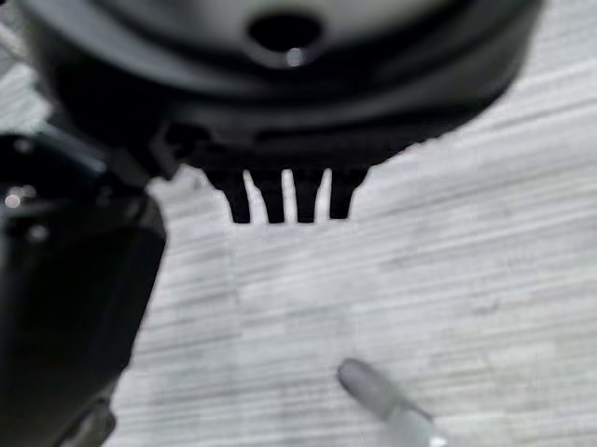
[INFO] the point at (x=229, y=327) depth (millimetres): 727
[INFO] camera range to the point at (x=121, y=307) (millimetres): 64
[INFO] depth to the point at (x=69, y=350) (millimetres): 55
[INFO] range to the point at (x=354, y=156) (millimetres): 77
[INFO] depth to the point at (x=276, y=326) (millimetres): 699
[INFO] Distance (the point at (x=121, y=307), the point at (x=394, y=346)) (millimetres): 657
